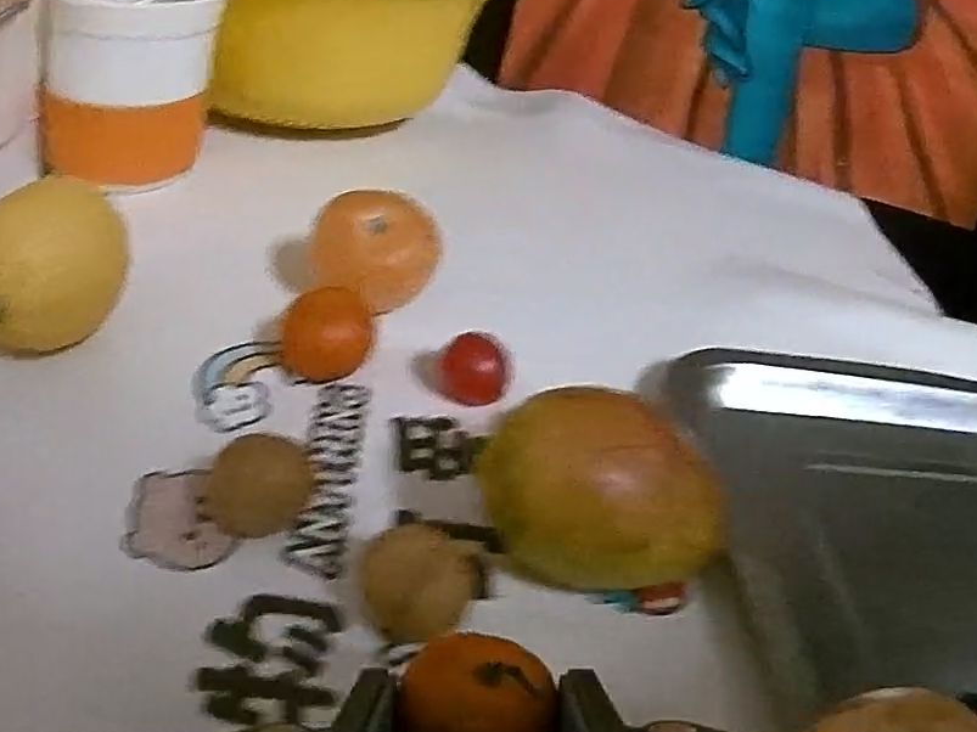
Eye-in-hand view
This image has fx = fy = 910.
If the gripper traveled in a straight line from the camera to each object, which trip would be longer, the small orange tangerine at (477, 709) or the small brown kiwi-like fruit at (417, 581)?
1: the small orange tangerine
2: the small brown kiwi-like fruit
2
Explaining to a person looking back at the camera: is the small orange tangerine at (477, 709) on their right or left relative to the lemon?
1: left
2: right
1
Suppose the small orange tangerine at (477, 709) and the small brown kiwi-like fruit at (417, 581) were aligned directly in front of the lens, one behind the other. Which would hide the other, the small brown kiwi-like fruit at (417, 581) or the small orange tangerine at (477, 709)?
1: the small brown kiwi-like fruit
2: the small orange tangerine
2
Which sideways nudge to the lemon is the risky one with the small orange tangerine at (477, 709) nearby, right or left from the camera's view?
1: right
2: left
1
